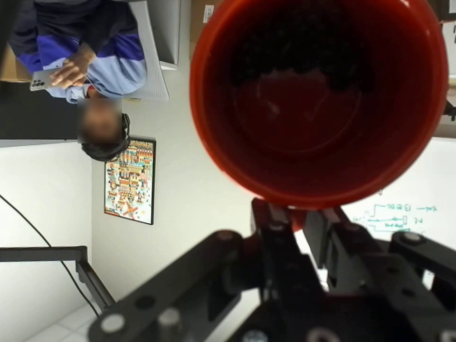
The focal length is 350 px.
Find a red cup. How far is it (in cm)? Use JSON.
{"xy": [314, 153], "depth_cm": 18.2}
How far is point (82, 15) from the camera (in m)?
1.146
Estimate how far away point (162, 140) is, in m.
2.327
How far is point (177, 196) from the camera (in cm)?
233.3
